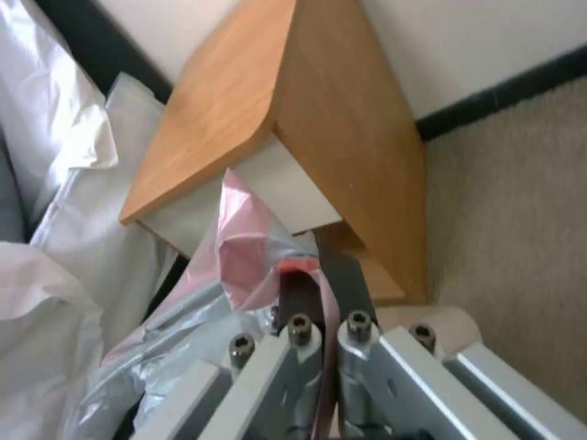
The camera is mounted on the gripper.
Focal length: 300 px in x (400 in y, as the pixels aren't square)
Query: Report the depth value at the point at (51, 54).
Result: approximately 58.2 cm
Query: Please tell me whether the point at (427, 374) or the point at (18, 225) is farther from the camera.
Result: the point at (18, 225)
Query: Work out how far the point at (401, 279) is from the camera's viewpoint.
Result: approximately 51.6 cm
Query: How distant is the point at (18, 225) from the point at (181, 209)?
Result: approximately 39.4 cm
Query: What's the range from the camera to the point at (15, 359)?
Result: approximately 42.0 cm
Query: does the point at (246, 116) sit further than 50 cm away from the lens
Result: nope
